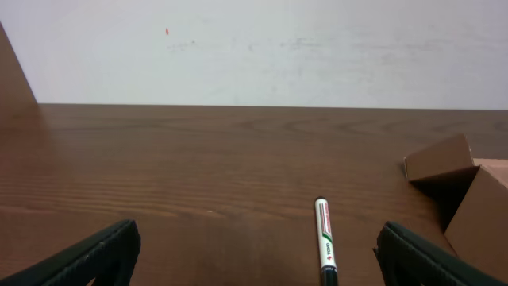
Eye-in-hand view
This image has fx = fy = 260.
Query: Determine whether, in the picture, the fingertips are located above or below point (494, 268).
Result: In the picture, the fingertips are above point (494, 268).
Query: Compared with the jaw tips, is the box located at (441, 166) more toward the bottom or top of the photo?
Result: The box located at (441, 166) is closer to the top edge than the jaw tips.
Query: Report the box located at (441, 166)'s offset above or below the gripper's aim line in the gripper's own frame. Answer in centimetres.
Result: Move the gripper 9 centimetres down.
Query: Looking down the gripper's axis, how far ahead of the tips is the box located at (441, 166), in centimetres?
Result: 19 centimetres from the fingertips.
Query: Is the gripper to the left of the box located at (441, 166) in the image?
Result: Yes.
